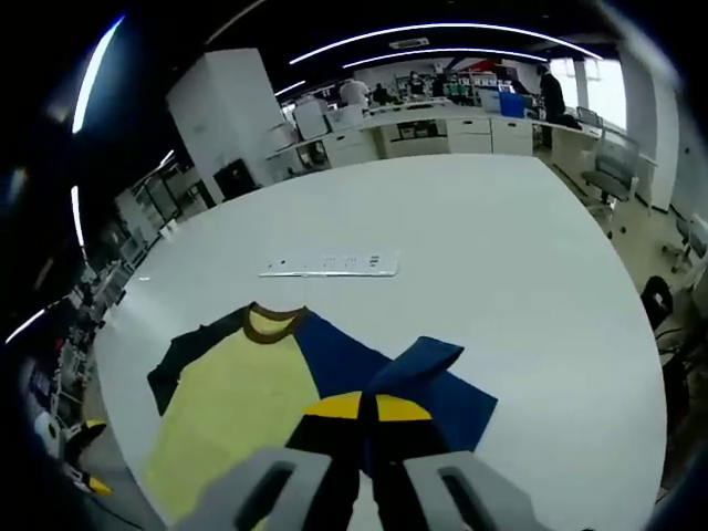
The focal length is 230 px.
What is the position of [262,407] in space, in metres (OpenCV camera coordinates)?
(-0.130, 0.157, 0.249)

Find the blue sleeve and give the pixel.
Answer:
(426, 365)

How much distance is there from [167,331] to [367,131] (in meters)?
2.267

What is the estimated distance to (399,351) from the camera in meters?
0.268

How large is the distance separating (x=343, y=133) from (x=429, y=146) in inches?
89.24

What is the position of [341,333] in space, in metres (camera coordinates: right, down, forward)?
(-0.031, 0.064, 0.306)

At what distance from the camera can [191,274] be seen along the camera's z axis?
0.596 meters

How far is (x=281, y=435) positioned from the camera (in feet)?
0.719

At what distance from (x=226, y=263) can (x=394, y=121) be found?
190.6cm

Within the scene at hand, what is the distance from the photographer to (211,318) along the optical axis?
1.345 feet

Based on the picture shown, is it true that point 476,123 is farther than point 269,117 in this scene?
No

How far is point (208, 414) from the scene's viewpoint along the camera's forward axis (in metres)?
0.253

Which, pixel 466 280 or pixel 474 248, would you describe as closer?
pixel 466 280

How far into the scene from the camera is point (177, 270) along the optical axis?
0.676 meters

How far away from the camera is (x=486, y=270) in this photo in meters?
0.314

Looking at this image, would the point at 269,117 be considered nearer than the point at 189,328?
No

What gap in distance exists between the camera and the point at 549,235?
0.324 m

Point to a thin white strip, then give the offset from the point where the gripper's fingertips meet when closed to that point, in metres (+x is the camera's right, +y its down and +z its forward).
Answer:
(332, 262), offset (-0.069, -0.097, 0.294)

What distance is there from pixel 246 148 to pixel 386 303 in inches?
105.78
